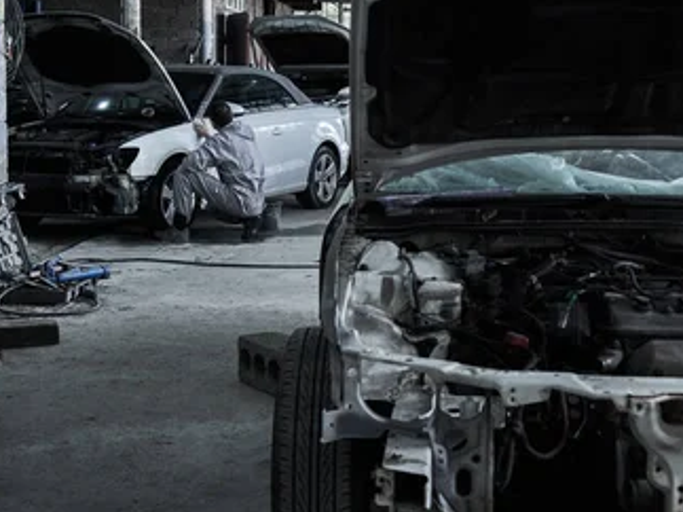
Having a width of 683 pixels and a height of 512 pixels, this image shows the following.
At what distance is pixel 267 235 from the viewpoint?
1057 cm

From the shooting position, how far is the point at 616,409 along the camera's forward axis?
258 cm

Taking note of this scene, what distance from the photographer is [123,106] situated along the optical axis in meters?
10.3

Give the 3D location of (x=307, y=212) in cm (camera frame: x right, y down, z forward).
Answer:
(-35, -45, 1239)

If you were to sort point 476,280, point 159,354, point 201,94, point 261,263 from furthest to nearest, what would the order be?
point 201,94, point 261,263, point 159,354, point 476,280

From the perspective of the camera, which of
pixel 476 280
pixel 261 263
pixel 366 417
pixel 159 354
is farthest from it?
pixel 261 263

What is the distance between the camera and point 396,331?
3.01 meters

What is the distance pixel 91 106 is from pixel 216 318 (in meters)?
4.06

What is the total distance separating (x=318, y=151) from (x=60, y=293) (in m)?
5.15

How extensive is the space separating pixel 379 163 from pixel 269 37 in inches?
412

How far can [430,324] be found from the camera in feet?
10.4

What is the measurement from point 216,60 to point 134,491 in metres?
16.5

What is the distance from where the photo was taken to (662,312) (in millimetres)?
3166

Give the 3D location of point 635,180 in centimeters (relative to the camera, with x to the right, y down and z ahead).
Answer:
(113, -29, 460)

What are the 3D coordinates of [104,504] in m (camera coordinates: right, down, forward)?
(-0.79, 0.83, 3.97)

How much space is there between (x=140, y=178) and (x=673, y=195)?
6167 mm

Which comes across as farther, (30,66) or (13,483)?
(30,66)

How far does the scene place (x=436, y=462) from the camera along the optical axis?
107 inches

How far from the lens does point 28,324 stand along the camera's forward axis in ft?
20.6

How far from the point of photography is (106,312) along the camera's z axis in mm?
7197

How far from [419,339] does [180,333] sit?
3727 mm

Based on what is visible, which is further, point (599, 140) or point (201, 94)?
point (201, 94)
